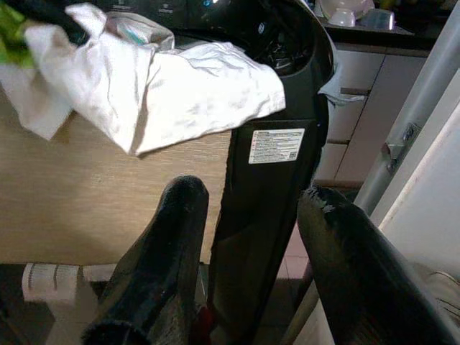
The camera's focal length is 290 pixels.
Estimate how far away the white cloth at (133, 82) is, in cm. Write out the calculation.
True size: about 22.9 cm
Edge pixels: (37, 66), (282, 108)
Size in pixels = sqrt((282 - 37)^2 + (108 - 66)^2) = 249 px
Distance from the camera = focal length * true size / size in pixels = 290 * 22.9 / 249 = 26.7 cm
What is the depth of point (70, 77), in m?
0.246
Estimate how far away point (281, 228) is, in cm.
44.4
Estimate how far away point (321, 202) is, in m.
0.085
